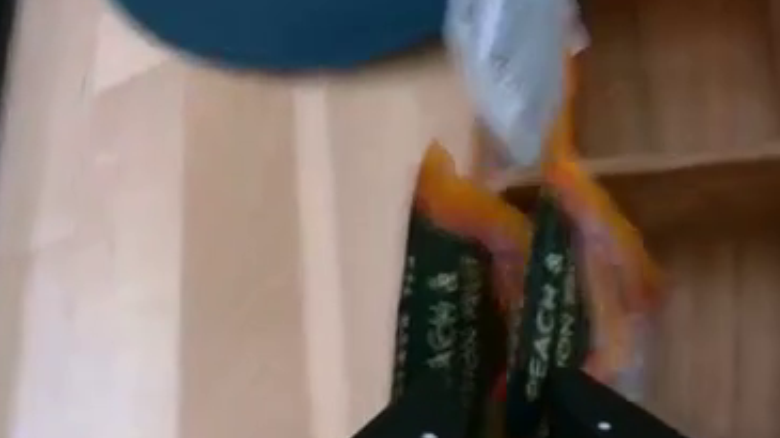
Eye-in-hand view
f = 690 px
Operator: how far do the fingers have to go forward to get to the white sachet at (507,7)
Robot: 5.9 centimeters.
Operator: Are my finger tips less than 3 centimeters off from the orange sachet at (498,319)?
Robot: Yes.
